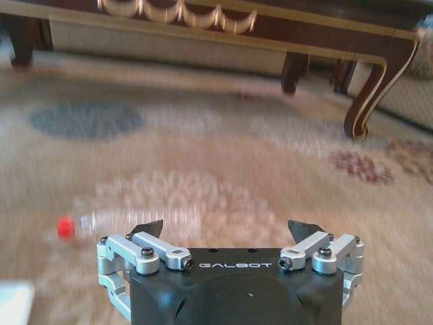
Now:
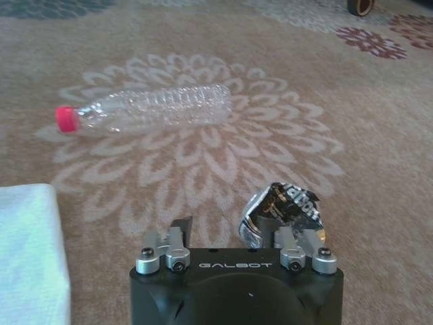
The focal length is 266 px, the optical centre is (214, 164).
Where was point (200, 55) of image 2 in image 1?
[197, 174]
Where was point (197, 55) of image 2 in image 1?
[194, 173]
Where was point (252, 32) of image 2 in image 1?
[249, 154]
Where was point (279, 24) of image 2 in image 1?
[277, 147]
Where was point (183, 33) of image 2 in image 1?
[189, 153]
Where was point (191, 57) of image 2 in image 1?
[189, 175]
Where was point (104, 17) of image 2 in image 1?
[130, 137]
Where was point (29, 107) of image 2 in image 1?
[46, 212]
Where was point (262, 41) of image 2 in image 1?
[256, 163]
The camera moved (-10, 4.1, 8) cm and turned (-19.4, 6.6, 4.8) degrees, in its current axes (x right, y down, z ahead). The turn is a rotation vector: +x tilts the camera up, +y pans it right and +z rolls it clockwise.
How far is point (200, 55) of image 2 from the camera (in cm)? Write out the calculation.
In image 1: (197, 174)
Lens distortion: small
With the camera's turn undone = (197, 174) rotated by (19.4, -6.6, -4.8) degrees = (161, 84)
Shift in x = 161 - 200 = -39 px
Pixels from centre = 161 - 214 = -53 px
Depth = (focal length * move right - pixels from centre * move ahead) / shift = (266 * (-10) - (-53) * 8) / (-39) = (-2660 - (-424)) / (-39) = -2236 / (-39) = 57.3 cm
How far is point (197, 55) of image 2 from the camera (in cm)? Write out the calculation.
In image 1: (194, 173)
Lens distortion: small
With the camera's turn undone = (194, 173) rotated by (19.4, -6.6, -4.8) degrees = (158, 83)
Shift in x = 158 - 197 = -39 px
Pixels from centre = 158 - 214 = -56 px
Depth = (focal length * move right - pixels from centre * move ahead) / shift = (266 * (-10) - (-56) * 8) / (-39) = (-2660 - (-448)) / (-39) = -2212 / (-39) = 56.7 cm
